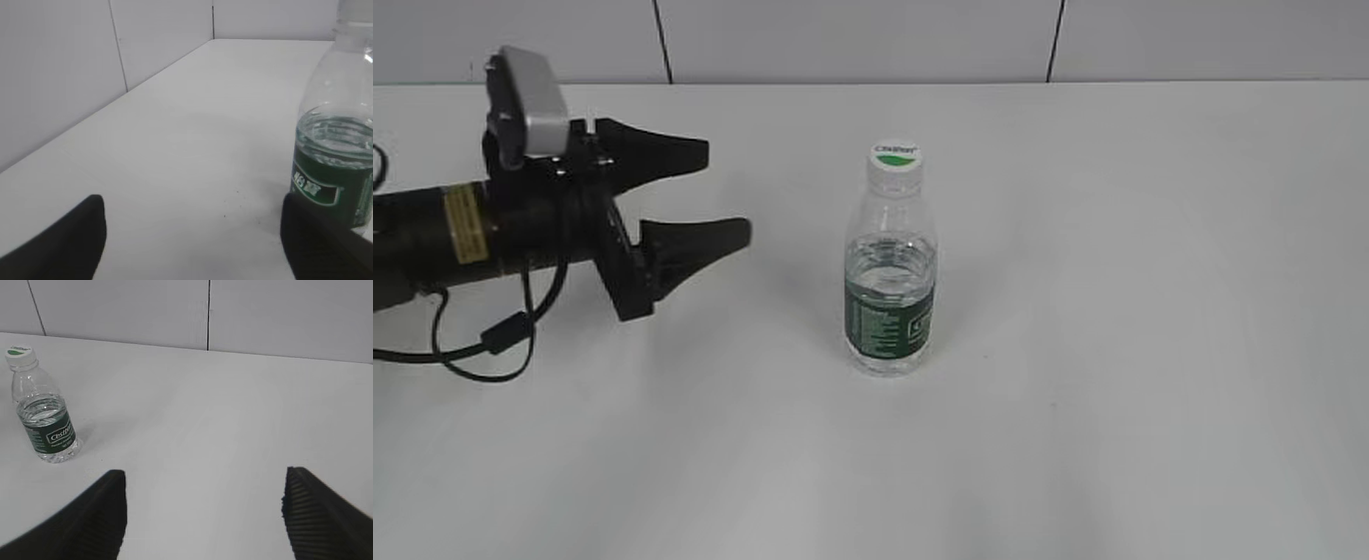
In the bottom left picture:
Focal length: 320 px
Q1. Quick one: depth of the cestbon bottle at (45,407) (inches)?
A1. 16.6 in

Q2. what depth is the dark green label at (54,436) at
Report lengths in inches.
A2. 17.5 in

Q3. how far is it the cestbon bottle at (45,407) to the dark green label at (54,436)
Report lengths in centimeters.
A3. 4.5 cm

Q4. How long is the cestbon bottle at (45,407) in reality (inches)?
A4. 6.9 in

